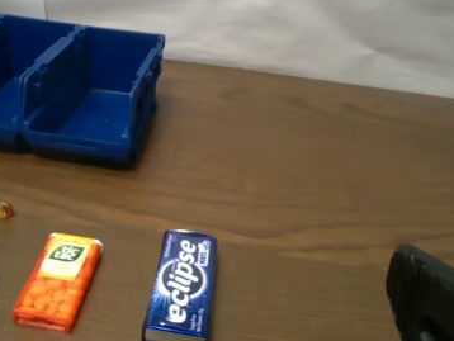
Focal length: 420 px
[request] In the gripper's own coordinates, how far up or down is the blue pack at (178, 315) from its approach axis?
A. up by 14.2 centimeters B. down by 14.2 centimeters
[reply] B. down by 14.2 centimeters
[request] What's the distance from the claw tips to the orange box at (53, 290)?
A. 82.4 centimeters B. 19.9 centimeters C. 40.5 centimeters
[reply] B. 19.9 centimeters
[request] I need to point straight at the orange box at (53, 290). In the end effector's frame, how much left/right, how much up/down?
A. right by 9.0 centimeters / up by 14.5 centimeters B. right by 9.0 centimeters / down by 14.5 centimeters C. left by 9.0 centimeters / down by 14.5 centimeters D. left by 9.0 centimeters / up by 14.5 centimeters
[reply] C. left by 9.0 centimeters / down by 14.5 centimeters
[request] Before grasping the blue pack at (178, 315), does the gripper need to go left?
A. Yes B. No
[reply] A. Yes
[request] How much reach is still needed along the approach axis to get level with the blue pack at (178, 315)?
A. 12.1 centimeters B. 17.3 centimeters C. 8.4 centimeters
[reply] C. 8.4 centimeters
